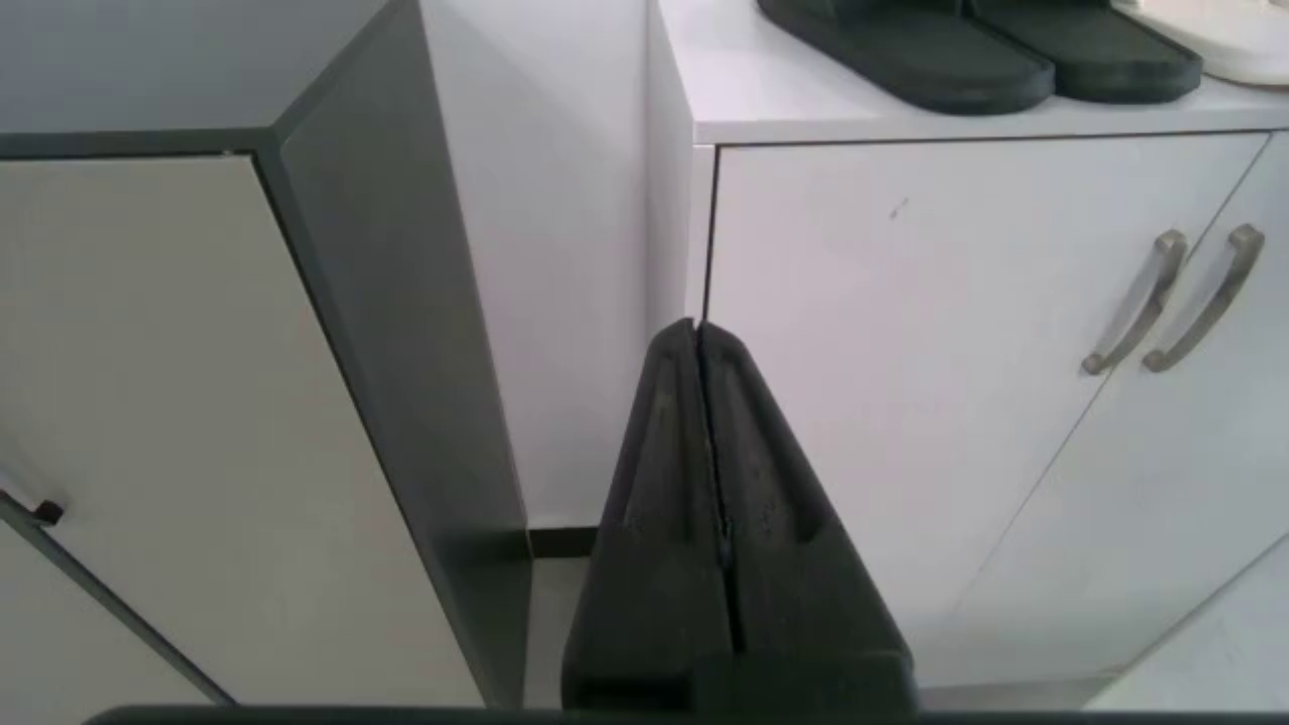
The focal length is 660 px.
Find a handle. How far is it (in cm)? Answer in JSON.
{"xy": [1245, 238], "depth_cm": 28.3}
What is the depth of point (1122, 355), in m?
0.33
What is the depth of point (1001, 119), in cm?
24.8
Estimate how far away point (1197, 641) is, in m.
0.55
